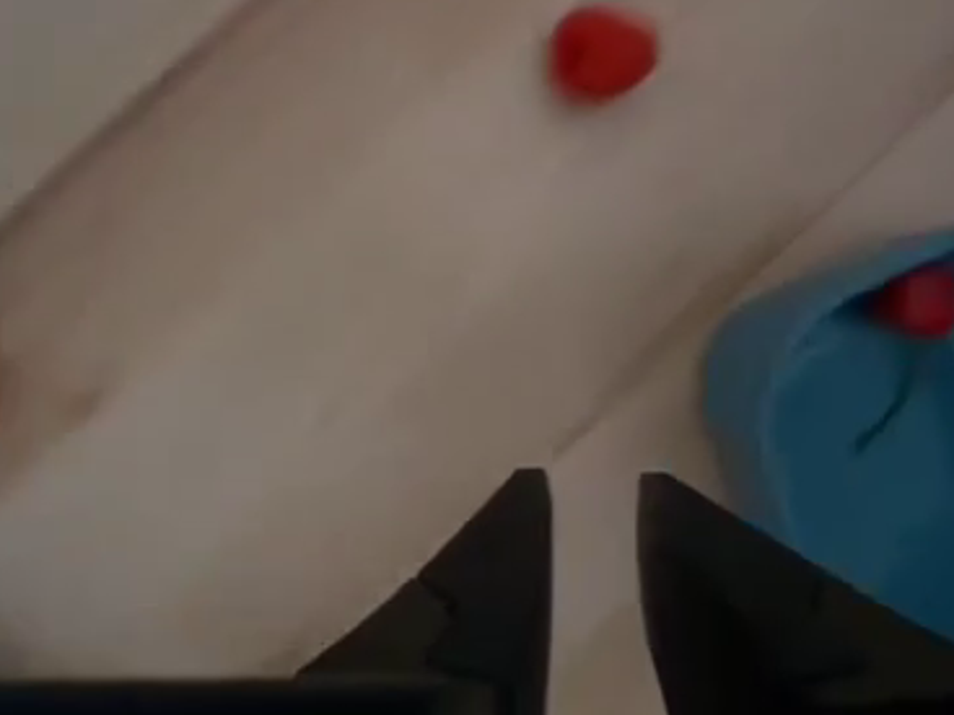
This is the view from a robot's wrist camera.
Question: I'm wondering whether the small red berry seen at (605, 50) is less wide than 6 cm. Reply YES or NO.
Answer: YES

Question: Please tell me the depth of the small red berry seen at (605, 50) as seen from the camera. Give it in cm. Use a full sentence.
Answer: The distance between the lens and the small red berry seen at (605, 50) is 20.0 cm.

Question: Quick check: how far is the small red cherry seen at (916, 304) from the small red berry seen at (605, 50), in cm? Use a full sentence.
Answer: The estimated distance from the small red berry seen at (605, 50) to the small red cherry seen at (916, 304) is 10.3 cm.

